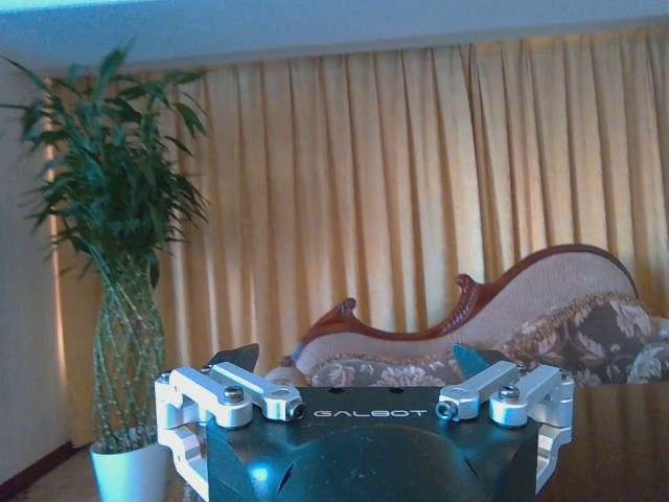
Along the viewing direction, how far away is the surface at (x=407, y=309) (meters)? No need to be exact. 2.50 m
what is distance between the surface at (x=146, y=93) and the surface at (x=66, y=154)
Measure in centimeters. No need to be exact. 52 cm
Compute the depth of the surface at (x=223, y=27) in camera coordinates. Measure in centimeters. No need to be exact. 204 cm
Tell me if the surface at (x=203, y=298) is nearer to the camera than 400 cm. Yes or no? Yes
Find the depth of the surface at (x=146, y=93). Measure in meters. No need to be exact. 2.02 m
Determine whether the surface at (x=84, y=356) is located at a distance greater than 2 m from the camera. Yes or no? Yes
